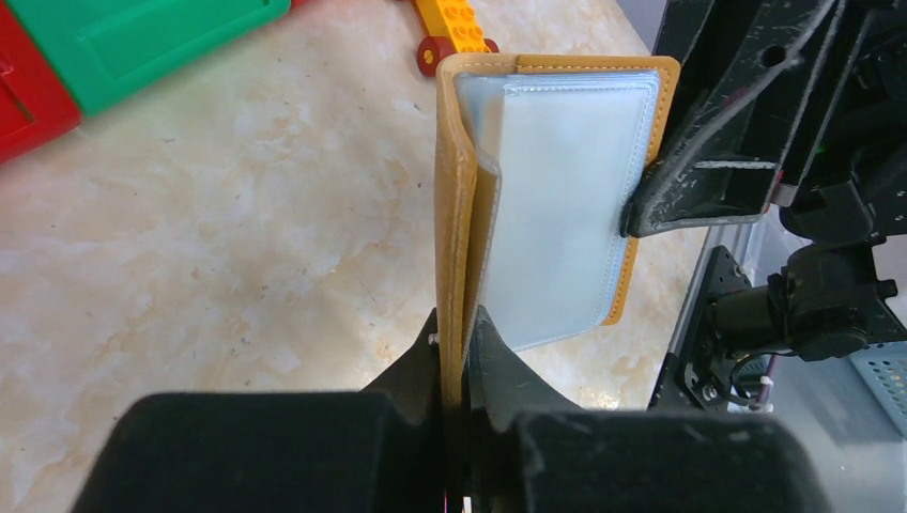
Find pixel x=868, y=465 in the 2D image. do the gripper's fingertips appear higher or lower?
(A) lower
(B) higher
(B) higher
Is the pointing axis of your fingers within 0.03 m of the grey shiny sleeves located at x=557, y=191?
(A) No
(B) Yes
(A) No
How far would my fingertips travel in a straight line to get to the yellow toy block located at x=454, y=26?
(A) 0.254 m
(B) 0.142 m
(A) 0.254 m
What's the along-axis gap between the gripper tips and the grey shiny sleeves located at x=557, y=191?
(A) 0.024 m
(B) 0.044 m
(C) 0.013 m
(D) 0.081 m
(A) 0.024 m
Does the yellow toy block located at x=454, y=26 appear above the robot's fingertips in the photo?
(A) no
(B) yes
(B) yes
